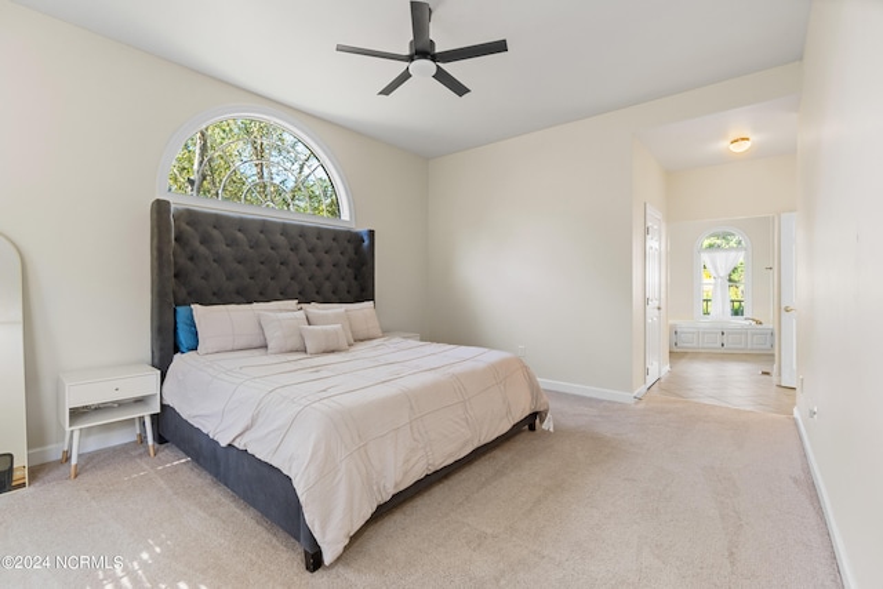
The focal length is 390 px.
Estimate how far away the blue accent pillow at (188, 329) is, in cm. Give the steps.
Opposite edges: (182, 305), (188, 352)
Physical size ≈ 36.8 cm
Size in pixels = √((188 - 182)² + (352 - 305)²) = 47 px
Distance = focal length × physical size / size in pixels = 390 × 36.8 / 47 = 305.4 cm
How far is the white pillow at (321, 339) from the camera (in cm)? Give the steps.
Opposite edges: (303, 340), (345, 335)
Physical size ≈ 34.1 cm
Size in pixels = √((345 - 303)² + (340 - 335)²) = 42 px
Distance = focal length × physical size / size in pixels = 390 × 34.1 / 42 = 316.6 cm
